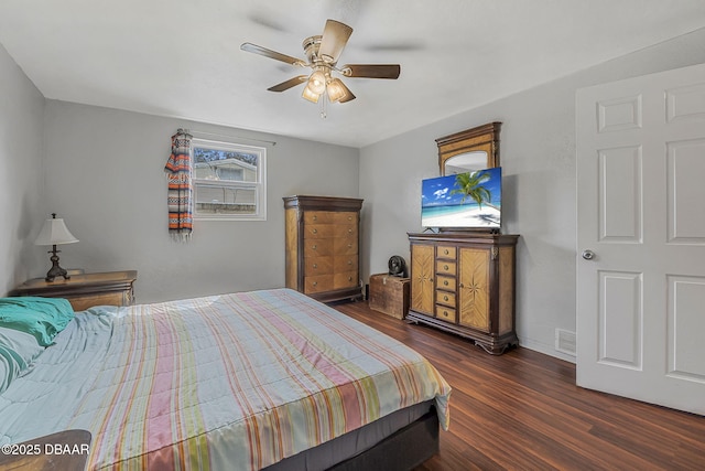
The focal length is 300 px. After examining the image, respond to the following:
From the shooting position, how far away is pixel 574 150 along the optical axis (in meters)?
2.58

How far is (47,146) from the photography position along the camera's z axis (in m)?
3.03

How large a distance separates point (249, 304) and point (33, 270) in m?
2.27

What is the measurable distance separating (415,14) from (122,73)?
2443 mm

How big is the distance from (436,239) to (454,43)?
186 centimetres

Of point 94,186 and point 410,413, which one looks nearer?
point 410,413

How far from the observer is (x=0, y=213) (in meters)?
2.19

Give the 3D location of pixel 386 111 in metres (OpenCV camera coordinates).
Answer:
(0.39, -1.43, 3.47)

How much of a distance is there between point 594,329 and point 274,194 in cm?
380

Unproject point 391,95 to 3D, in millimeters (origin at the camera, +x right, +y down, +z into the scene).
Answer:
(393, -1405, 3014)

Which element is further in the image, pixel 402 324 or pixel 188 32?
pixel 402 324

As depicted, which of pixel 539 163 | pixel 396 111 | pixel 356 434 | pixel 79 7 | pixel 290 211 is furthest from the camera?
pixel 290 211

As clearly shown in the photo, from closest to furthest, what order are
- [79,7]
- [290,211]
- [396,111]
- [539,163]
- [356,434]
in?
[356,434] < [79,7] < [539,163] < [396,111] < [290,211]

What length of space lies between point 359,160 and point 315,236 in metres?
1.74

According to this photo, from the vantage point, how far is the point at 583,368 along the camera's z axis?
2184mm

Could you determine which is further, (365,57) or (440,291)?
(440,291)

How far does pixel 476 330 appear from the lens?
293cm

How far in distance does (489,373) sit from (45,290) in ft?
11.8

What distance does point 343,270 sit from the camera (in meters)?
4.48

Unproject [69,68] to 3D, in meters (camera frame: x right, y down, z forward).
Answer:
(-2.34, -1.38, 2.49)

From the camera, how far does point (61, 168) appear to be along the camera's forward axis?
3.09m

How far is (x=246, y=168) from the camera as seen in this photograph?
13.9ft

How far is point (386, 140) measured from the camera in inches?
180
